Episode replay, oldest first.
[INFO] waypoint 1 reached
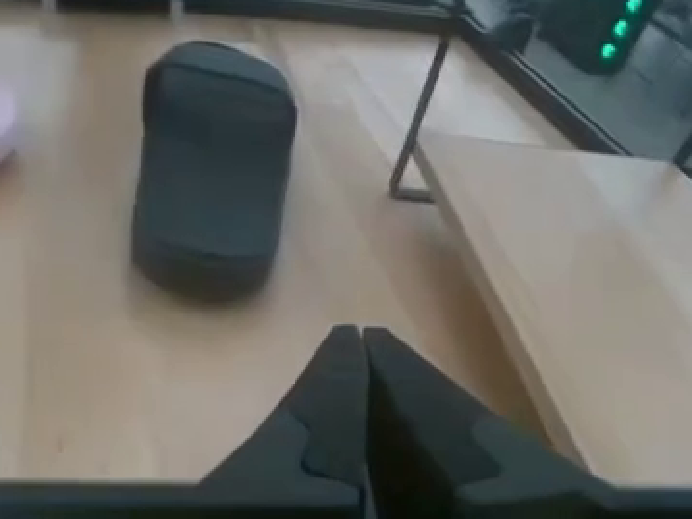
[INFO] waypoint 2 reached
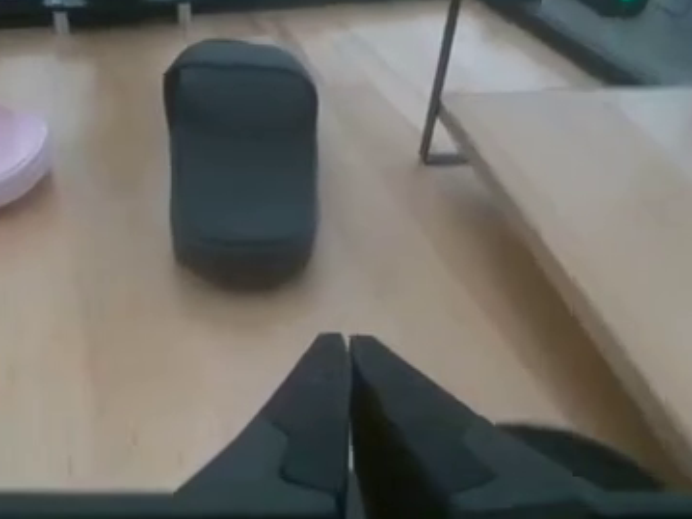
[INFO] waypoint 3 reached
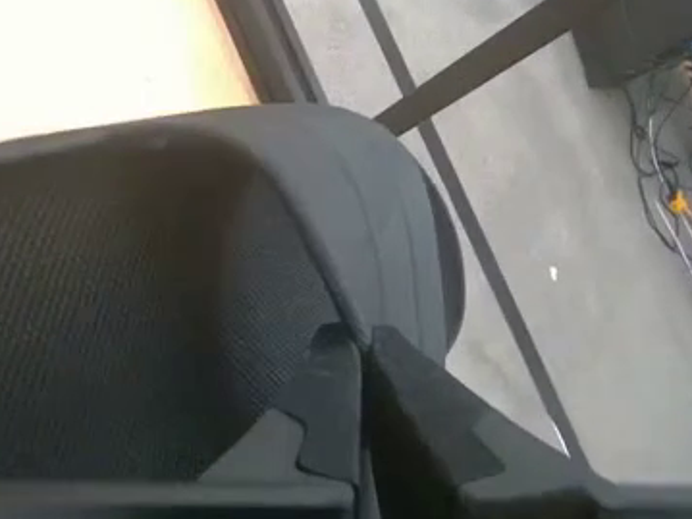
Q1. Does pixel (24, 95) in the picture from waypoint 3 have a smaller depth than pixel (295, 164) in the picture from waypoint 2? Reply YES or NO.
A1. YES.

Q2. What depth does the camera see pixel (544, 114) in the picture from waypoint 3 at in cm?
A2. 212.2 cm.

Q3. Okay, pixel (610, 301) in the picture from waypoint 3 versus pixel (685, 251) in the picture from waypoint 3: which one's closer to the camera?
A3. Pixel (610, 301) in the picture from waypoint 3.

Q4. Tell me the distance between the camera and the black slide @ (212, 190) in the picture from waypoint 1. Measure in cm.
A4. 33.0 cm.

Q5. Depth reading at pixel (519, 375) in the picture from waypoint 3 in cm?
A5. 166.6 cm.

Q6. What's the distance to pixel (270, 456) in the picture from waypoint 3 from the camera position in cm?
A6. 6.3 cm.

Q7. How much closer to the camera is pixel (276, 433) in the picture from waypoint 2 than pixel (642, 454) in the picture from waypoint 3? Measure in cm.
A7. 185.0 cm.

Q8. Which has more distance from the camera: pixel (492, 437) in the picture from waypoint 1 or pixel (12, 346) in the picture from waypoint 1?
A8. Pixel (12, 346) in the picture from waypoint 1.

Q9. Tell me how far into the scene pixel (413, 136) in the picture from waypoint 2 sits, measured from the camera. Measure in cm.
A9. 44.6 cm.

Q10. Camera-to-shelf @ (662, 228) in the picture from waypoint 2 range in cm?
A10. 30.9 cm.

